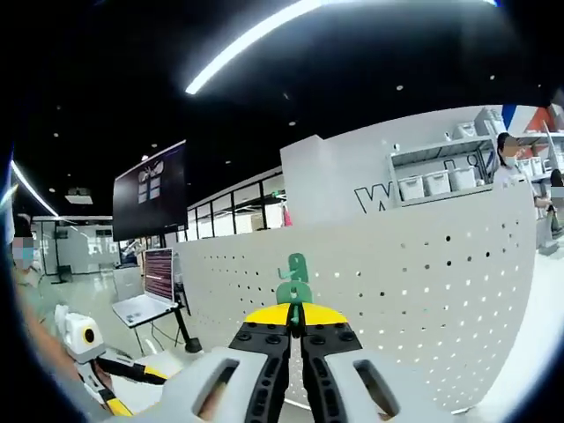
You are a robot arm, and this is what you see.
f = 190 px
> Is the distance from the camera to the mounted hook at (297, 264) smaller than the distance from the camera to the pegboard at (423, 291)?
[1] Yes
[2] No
2
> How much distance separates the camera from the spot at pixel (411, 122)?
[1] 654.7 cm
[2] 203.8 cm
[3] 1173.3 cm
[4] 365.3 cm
2
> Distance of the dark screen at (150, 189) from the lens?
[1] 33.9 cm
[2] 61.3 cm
2
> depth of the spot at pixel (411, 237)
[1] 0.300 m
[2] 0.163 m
2
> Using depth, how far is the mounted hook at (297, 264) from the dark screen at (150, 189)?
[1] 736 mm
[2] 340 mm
1
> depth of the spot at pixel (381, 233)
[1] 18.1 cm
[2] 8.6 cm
1
